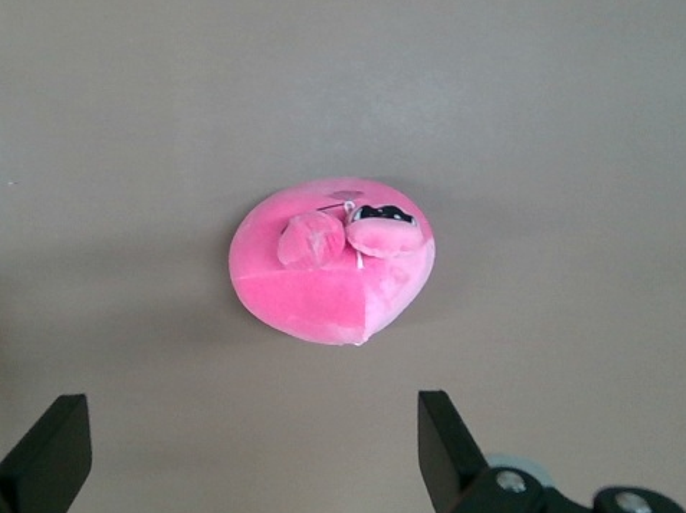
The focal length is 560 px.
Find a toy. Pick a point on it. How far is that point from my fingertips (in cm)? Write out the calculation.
Where the fingertips would meet: pixel (254, 403), depth ≈ 16.4 cm
Toy: pixel (334, 255), depth ≈ 44.3 cm
Ahead = object depth − fingertip depth = 44.3 − 16.4 = 27.9 cm
Right of the fingertips ≈ 4.5 cm
Down from the fingertips ≈ -1.6 cm
Distance = √(ahead² + right² + down²) = √(27.9² + 4.5² + (-1.6)²) = 28.3 cm
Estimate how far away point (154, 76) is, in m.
0.569
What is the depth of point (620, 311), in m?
0.584
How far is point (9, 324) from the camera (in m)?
0.589
